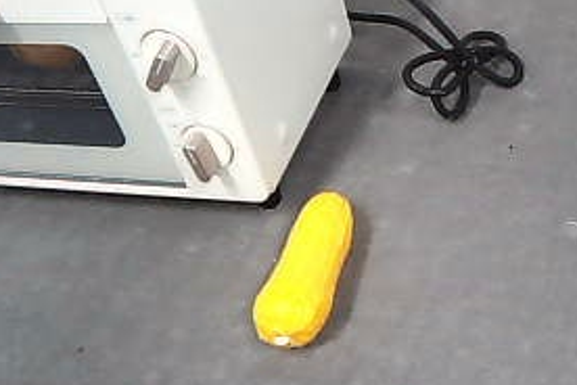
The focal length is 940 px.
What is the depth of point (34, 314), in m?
0.67
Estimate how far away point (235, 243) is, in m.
0.69
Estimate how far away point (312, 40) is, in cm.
72.1
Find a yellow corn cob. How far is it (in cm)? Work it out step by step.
Pixel: (291, 308)
Edge pixels: (281, 257), (335, 284)
Size in pixels = √((335 − 281)² + (284 − 257)²) = 60 px
True size ≈ 4.0 cm
Depth = focal length × true size / size in pixels = 940 × 4.0 / 60 = 62.7 cm
